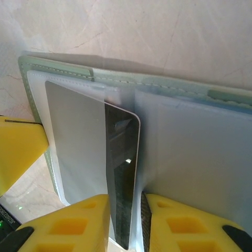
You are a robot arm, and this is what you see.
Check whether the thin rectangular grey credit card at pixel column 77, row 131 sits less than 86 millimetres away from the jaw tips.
Yes.

